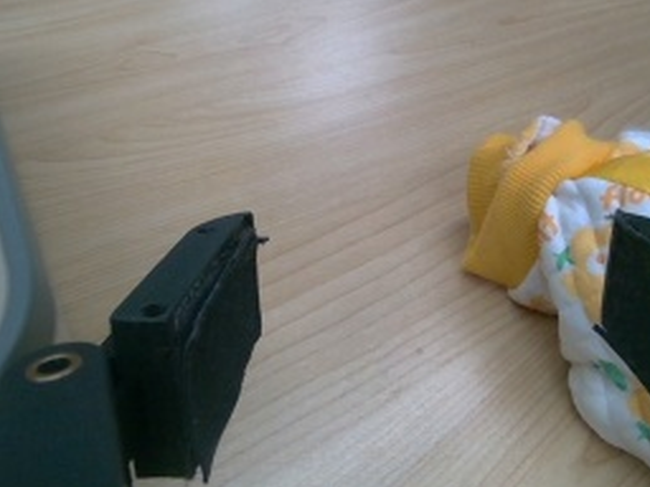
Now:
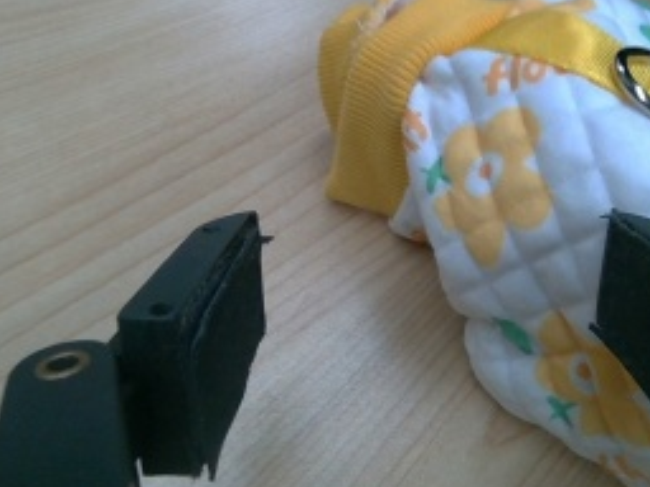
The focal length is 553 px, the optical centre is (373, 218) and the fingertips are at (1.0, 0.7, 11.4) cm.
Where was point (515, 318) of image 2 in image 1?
[616, 361]
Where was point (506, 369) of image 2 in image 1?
[604, 401]
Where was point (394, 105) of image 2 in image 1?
[534, 209]
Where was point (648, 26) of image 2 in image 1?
out of view
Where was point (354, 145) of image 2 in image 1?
[496, 234]
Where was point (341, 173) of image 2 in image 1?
[480, 253]
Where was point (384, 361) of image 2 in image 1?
[502, 396]
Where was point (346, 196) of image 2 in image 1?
[479, 269]
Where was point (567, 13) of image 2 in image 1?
out of view
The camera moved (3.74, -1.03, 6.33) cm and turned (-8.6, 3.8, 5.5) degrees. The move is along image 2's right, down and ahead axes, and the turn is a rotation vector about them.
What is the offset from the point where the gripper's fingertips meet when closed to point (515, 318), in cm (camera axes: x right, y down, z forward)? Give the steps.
In image 1: (616, 361)
Lens distortion: small
With the camera's turn undone = (616, 361) rotated by (8.6, -3.8, -5.5) degrees = (576, 252)
Disparity in y = 252 - 318 = -66 px
Pixels from centre = 252 - 218 = 34 px
Depth = (focal length * move down - pixels from centre * move ahead) / disparity = (553 * (-1.03) - 34 * 6.33) / (-66) = (-569.59 - 215.22) / (-66) = -784.81 / (-66) = 11.9 cm
Right of the camera = (x - centre x) * depth / focal length = (515 - 373) * 11.9 / 553 = 3.1 cm
Down from the camera = (y - centre y) * depth / focal length = (318 - 218) * 11.9 / 553 = 2.2 cm
Offset = (right, down, depth) - fingertips = (3.1, 2.2, 11.9) - (1.0, 0.7, 11.4) = (2.1, 1.5, 0.5) cm
Between the fingers? maybe
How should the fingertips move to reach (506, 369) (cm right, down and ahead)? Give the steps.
In image 1: (604, 401)
Lens distortion: small
With the camera's turn undone = (604, 401) rotated by (8.6, -3.8, -5.5) degrees = (567, 290)
Disparity in y = 290 - 369 = -79 px
Pixels from centre = 290 - 218 = 72 px
Depth = (focal length * move down - pixels from centre * move ahead) / disparity = (553 * (-1.03) - 72 * 6.33) / (-79) = (-569.59 - 455.76) / (-79) = -1025.35 / (-79) = 13.0 cm
Right of the camera = (x - centre x) * depth / focal length = (506 - 373) * 13.0 / 553 = 3.1 cm
Down from the camera = (y - centre y) * depth / focal length = (369 - 218) * 13.0 / 553 = 3.5 cm
Offset = (right, down, depth) - fingertips = (3.1, 3.5, 13.0) - (1.0, 0.7, 11.4) = (2.1, 2.8, 1.6) cm
Between the fingers? no
